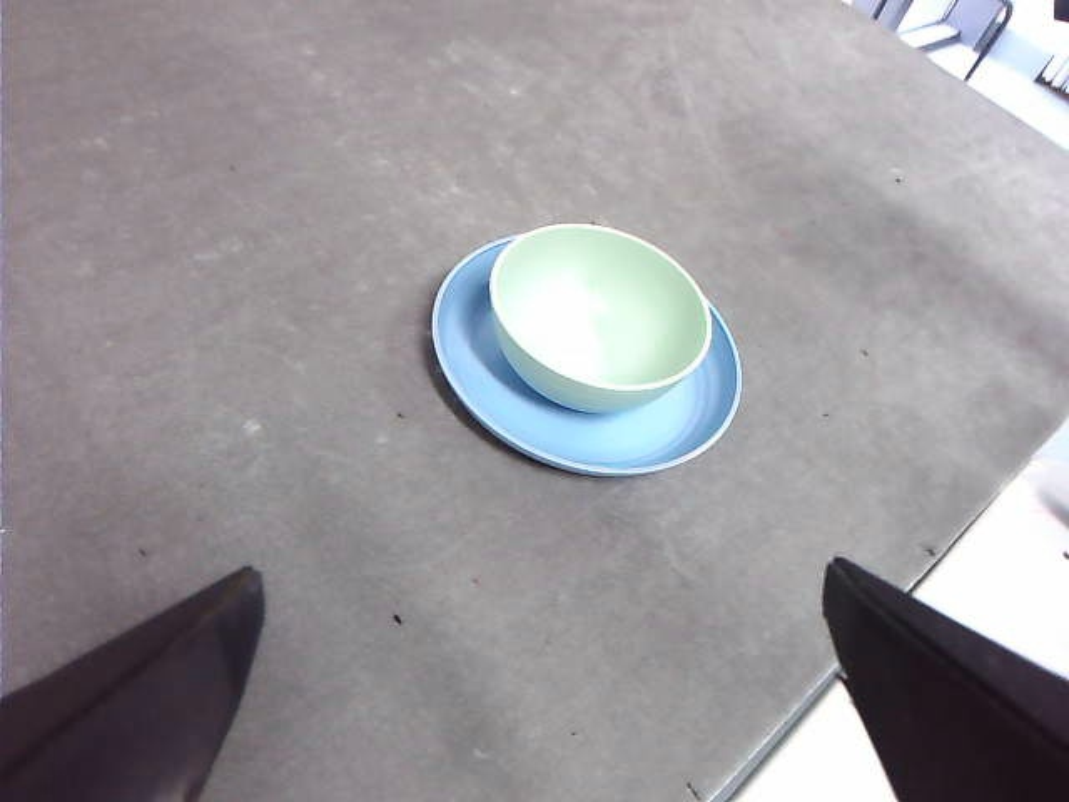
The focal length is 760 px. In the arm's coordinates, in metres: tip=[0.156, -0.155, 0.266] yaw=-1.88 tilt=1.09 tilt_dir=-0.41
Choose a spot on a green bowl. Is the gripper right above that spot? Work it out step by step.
Green bowl: at (600, 319)
Spot straight below the gripper: below the picture
Offset right in the picture ≈ 0.080 m
Offset up in the picture ≈ 0.329 m
Picture right, in the arm's axes = (cos(yaw), sin(yaw)) = (cos(-1.88), sin(-1.88)) = (-0.304, -0.953)
Picture up, in the arm's axes = (-sin(yaw), cos(yaw)) = (0.953, -0.304)
Move = offset right × picture right + offset up × picture up = 0.080 × (-0.304, -0.953) + 0.329 × (0.953, -0.304) = (0.289, -0.176) m
New position = tip + move = (0.156, -0.155) + (0.289, -0.176) = (0.445, -0.331) m
Length of the move = √(0.289² + (-0.176)²) = 0.338 m
Lined up (within 0.02 m)? 0.338 ≥ 0.02, so no
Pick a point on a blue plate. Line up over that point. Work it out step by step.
Blue plate: at (668, 426)
Spot straight below the gripper: below the picture
Offset right in the picture ≈ 0.119 m
Offset up in the picture ≈ 0.241 m
Picture right, in the arm's axes = (cos(yaw), sin(yaw)) = (cos(-1.88), sin(-1.88)) = (-0.304, -0.953)
Picture up, in the arm's axes = (-sin(yaw), cos(yaw)) = (0.953, -0.304)
Move = offset right × picture right + offset up × picture up = 0.119 × (-0.304, -0.953) + 0.241 × (0.953, -0.304) = (0.193, -0.187) m
New position = tip + move = (0.156, -0.155) + (0.193, -0.187) = (0.349, -0.342) m
Length of the move = √(0.193² + (-0.187)²) = 0.269 m
Lined up to begin with (within 0.02 m)? 0.269 ≥ 0.02, so no
